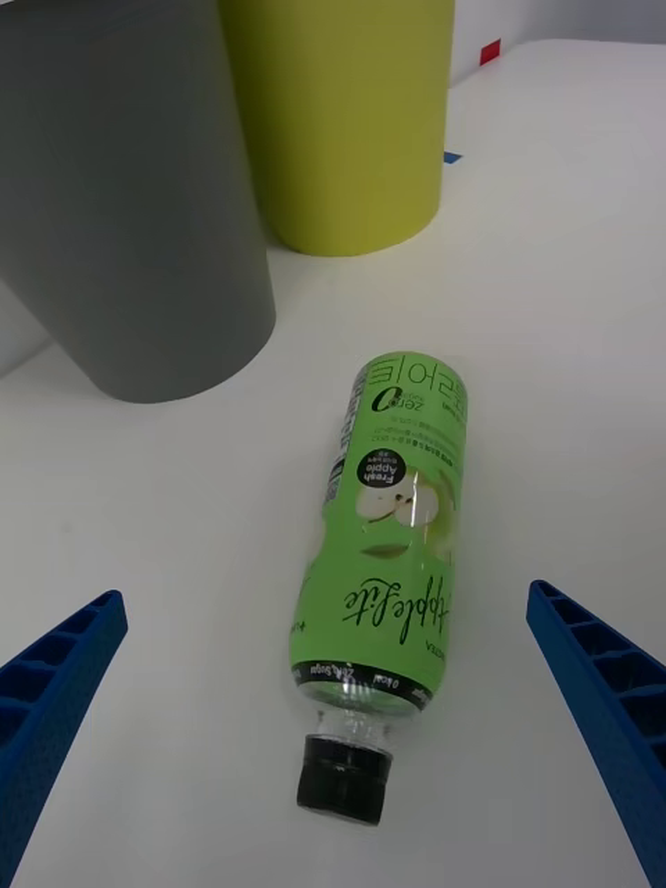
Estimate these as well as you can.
What is the longest dimension of the bottle at (389,543)? No need to be exact. Tell me briefly.
The real-world length of the bottle at (389,543) comes to approximately 0.20 meters.
Give your best guess for how wide the bottle at (389,543) is. No need to be exact. Tell me briefly.
From the image, the width of the bottle at (389,543) is estimated at 0.06 meters.
